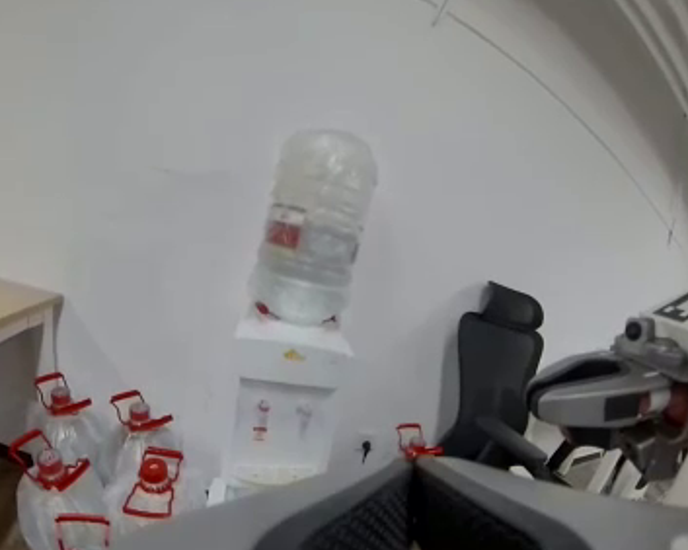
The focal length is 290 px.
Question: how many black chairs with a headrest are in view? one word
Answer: One

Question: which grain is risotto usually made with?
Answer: Short-grain rice, e.g. arborio

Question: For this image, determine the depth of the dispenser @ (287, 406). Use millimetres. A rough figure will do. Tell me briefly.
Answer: The dispenser @ (287, 406) has a depth from the camera of 706 millimetres.

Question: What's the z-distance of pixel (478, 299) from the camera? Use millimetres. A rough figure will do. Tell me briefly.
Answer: From the lens, pixel (478, 299) is about 1122 millimetres away.

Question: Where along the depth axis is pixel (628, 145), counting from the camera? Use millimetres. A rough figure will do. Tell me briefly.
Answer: The distance from the camera to pixel (628, 145) is 1339 millimetres.

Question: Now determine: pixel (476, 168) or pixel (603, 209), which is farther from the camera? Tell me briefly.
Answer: Given pixel (476, 168) and pixel (603, 209), the farther one from the lens is pixel (603, 209).

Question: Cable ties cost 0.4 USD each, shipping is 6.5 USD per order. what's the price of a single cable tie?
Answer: 0.4 USD

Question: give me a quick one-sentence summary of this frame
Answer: A white water dispenser with a big clear bottle on top stands against a plain wall, with clear jugs with red handles on the floor to its left and gripper parts at the bottom edge.

